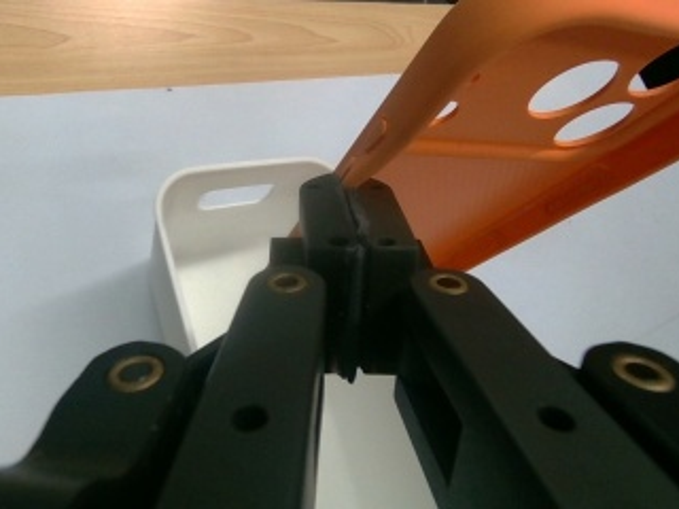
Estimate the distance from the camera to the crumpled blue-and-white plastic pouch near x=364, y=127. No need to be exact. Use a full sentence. I'd need a view that shows the crumpled blue-and-white plastic pouch, and this one doesn't.
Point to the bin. x=179, y=213
